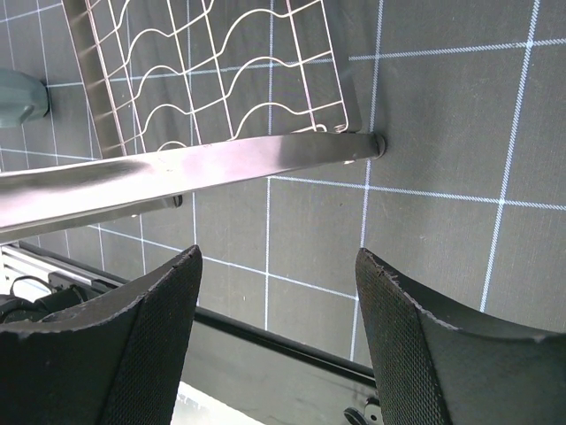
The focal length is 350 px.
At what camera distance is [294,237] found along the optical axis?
358 millimetres

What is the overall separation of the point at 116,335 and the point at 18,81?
23.73 inches

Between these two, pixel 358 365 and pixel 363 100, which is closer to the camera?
pixel 363 100

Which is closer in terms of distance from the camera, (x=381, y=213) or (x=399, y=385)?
(x=399, y=385)

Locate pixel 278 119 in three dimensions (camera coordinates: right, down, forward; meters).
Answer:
(-0.006, -0.091, 0.343)

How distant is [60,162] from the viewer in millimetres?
565

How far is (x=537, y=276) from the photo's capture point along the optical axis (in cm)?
25.5

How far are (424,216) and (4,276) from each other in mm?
891

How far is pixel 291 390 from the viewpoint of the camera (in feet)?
1.30

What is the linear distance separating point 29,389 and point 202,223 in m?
0.38

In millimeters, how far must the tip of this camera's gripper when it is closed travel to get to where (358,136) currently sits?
137

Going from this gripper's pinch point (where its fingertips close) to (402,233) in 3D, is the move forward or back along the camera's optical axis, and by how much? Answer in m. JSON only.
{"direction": "forward", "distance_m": 0.151}

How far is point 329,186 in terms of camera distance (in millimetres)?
328

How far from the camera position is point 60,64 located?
0.51 m

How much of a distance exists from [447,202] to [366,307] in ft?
0.61

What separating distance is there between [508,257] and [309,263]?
17.4 centimetres

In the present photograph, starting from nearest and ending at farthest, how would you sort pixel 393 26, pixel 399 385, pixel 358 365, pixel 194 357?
1. pixel 399 385
2. pixel 393 26
3. pixel 358 365
4. pixel 194 357

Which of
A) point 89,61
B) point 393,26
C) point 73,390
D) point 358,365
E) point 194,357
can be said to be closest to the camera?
point 73,390

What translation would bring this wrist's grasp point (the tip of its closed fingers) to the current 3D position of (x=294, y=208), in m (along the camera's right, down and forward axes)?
(0.013, -0.022, 0.202)

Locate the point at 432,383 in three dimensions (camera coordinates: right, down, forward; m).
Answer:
(0.031, 0.036, 0.072)

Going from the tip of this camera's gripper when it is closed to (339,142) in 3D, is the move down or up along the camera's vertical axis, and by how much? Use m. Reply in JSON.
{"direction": "up", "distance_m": 0.063}

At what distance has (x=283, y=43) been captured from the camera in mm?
324

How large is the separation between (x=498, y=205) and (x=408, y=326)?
0.22 m

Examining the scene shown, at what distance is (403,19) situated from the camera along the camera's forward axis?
268 millimetres

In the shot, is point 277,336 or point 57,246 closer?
point 277,336

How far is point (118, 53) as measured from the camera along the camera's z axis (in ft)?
1.45

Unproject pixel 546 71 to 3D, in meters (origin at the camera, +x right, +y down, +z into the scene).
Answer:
(0.176, -0.095, 0.230)
